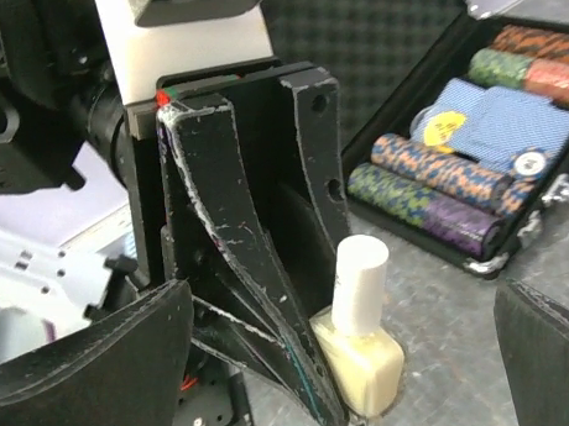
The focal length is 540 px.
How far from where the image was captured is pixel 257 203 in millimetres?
212

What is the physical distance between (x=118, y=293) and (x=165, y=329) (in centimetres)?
37.6

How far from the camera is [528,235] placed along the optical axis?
0.445 meters

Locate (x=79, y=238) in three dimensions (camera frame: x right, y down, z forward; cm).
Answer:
(-29.9, 3.9, 83.0)

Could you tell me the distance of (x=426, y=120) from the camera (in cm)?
58.0

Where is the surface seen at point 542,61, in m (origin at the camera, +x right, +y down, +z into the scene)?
(0.265, -0.157, 0.524)

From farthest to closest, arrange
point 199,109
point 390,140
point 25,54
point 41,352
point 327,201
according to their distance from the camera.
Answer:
point 390,140 → point 25,54 → point 327,201 → point 199,109 → point 41,352

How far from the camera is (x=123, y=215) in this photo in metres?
0.811

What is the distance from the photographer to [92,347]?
98 mm

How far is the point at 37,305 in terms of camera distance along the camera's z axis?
1.524 feet

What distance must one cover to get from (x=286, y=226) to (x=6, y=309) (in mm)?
738

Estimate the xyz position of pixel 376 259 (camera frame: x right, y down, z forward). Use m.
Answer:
(0.028, 0.014, 0.158)

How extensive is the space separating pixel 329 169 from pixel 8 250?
35.4 centimetres

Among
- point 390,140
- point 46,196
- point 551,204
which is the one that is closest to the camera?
point 551,204

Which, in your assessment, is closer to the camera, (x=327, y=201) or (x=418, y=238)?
(x=327, y=201)

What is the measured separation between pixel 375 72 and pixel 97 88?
424mm

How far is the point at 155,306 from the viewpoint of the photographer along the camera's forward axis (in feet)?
0.405

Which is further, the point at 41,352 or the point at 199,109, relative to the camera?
the point at 199,109

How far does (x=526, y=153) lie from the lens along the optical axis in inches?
19.20

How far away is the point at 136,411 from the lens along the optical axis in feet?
0.365

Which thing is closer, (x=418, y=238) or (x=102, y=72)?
(x=102, y=72)

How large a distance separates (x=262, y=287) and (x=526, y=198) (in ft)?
1.143

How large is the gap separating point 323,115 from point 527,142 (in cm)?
37.6
